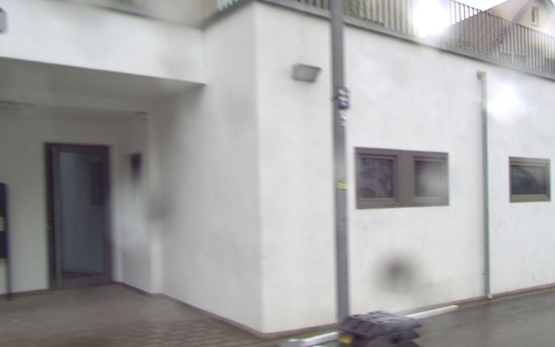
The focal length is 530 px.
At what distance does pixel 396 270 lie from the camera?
6.75 m

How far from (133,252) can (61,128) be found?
6.76 ft

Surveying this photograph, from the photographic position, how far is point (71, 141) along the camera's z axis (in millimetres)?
8049

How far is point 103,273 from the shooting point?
8.32 meters

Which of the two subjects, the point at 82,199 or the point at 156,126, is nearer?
the point at 156,126

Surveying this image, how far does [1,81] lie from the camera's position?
19.9ft

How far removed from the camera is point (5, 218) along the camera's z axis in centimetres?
722

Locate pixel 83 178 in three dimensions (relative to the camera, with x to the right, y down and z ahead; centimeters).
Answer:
(-367, 10, 1012)

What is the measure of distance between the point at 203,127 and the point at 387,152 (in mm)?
2329

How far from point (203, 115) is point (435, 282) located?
381 cm

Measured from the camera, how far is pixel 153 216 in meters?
7.40

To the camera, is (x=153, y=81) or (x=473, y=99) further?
(x=473, y=99)

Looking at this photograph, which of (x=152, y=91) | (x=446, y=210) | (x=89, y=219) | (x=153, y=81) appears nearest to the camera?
(x=153, y=81)

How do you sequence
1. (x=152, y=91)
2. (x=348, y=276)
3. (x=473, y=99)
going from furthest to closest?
(x=473, y=99) > (x=152, y=91) > (x=348, y=276)

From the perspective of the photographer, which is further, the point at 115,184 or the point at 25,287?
the point at 115,184

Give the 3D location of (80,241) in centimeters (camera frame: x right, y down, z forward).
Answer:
(-389, 129, 1047)

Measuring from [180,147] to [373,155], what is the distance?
2.49 metres

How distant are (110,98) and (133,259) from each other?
2335mm

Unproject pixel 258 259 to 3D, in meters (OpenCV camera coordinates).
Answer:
(-0.20, 0.87, 5.53)

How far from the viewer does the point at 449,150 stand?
7.59 m

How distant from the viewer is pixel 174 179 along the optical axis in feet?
23.3

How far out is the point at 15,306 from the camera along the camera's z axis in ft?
22.1

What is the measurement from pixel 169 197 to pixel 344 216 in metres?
2.84
